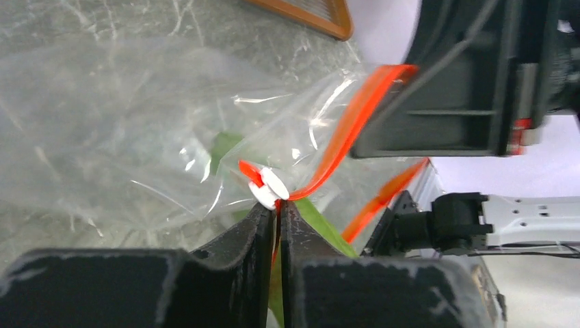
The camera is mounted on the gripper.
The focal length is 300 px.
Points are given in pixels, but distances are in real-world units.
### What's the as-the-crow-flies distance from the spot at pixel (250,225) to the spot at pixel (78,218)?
~19.7 centimetres

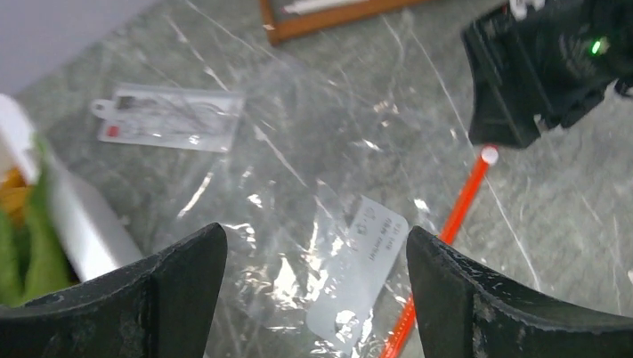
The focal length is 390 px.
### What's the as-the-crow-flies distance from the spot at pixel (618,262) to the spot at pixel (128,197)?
~49.6 centimetres

